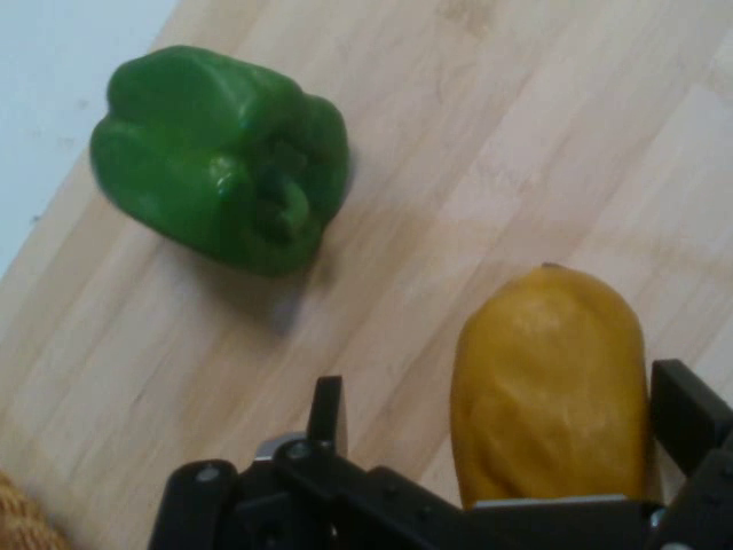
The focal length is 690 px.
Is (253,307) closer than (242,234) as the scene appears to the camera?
No

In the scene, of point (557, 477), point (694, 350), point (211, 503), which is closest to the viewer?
point (211, 503)

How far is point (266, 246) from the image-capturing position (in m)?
0.23

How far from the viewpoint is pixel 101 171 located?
221 millimetres

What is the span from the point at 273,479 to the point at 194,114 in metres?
0.12

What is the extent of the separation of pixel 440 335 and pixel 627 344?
0.215ft

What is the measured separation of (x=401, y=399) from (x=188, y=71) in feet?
0.41

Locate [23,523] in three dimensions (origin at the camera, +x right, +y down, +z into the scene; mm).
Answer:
(-122, 89, 249)

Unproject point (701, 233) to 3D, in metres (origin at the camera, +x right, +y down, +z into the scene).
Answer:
(0.101, -0.012, 0.211)

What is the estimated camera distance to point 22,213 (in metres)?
0.33

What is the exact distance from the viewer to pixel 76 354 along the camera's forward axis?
29.2 cm

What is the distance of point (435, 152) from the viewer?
0.25 m

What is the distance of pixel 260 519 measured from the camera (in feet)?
0.39

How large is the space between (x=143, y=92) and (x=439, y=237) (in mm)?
108

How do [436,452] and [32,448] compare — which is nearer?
[436,452]

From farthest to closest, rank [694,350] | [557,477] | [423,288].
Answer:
[423,288]
[694,350]
[557,477]

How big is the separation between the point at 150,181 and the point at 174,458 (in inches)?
4.41

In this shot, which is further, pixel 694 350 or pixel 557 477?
pixel 694 350

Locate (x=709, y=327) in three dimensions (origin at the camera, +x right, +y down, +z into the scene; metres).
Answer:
(0.100, 0.016, 0.205)

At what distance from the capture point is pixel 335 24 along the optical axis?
0.28 m

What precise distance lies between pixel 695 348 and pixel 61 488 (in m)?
0.24

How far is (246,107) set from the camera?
0.670ft

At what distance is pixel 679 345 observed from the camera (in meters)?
0.21
